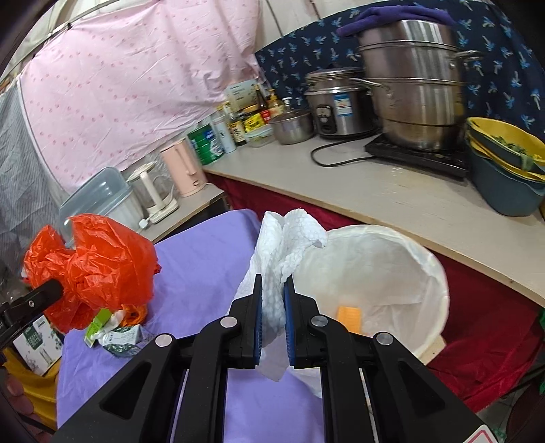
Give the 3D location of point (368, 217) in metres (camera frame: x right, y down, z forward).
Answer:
(0.166, -0.022, 0.348)

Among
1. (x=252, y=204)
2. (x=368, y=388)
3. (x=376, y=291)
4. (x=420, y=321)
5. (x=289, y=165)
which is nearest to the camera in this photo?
(x=368, y=388)

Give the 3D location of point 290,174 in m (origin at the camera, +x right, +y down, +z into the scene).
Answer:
(0.044, -0.153, 0.573)

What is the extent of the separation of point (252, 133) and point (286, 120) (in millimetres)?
205

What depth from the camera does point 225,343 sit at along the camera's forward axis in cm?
6.8

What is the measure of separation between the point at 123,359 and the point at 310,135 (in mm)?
919

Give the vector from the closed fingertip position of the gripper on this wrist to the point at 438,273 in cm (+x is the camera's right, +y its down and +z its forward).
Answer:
(23.0, 2.6, 9.6)

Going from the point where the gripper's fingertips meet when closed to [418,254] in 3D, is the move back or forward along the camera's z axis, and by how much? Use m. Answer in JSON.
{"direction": "forward", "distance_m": 0.140}

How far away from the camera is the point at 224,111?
3.425 feet

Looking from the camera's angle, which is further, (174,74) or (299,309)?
(174,74)

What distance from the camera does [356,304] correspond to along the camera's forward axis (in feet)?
1.407

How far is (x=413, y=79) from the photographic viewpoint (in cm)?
27.1

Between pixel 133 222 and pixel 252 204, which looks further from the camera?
pixel 252 204

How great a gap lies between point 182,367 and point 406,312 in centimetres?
41.0

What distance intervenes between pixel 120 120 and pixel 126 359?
0.955m

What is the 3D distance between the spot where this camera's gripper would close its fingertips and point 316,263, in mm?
249

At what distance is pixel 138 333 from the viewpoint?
0.279 meters

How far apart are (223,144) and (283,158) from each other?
43.9 cm

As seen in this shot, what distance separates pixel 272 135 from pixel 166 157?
18.96 inches

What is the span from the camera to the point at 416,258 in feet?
0.888

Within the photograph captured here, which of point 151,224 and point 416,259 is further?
point 151,224

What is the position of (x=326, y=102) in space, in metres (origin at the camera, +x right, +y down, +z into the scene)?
(0.172, -0.420, 0.591)

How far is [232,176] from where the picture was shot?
725 millimetres

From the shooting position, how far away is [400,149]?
416 millimetres

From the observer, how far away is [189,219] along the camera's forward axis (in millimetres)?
746

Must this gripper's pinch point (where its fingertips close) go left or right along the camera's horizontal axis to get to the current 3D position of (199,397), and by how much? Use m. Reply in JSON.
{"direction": "left", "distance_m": 0.021}

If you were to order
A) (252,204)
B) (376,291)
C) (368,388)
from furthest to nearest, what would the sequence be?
(252,204)
(376,291)
(368,388)
